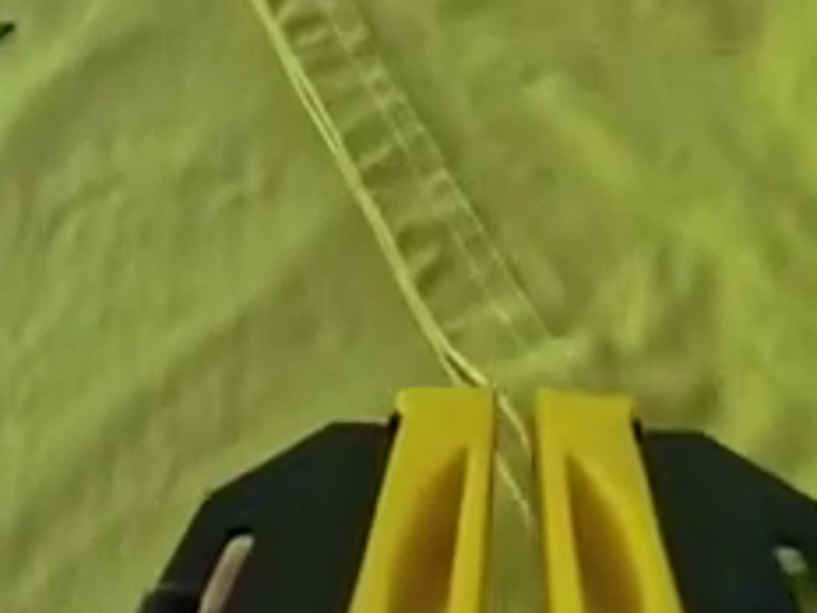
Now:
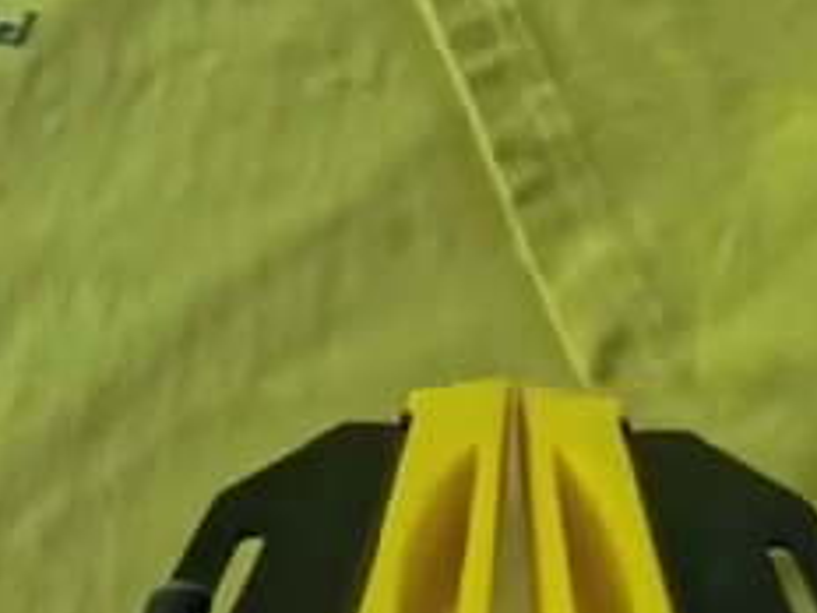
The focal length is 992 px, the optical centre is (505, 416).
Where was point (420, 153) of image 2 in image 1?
[319, 252]
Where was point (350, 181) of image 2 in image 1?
[249, 289]
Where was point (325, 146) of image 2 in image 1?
[225, 259]
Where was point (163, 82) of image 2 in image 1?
[74, 220]
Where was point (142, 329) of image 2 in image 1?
[64, 449]
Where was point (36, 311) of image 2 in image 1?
out of view
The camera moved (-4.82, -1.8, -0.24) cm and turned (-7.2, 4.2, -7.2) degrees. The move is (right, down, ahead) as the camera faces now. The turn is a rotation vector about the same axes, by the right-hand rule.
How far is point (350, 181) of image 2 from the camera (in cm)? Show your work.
In image 1: (249, 289)
Lens distortion: small
Corrected for the turn = (249, 289) rotated by (7.2, -4.2, 7.2) degrees = (189, 118)
Disparity in x = 189 - 350 = -161 px
Pixels from centre = 189 - 505 = -316 px
Depth = (focal length * move right - pixels from centre * move ahead) / disparity = (992 * (-4.82) - (-316) * (-0.24)) / (-161) = (-4781.44 - 75.84) / (-161) = -4857.28 / (-161) = 30.2 cm
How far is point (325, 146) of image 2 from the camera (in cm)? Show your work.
In image 1: (225, 259)
Lens distortion: too large to triangulate
Estimated depth ~ 30.0 cm
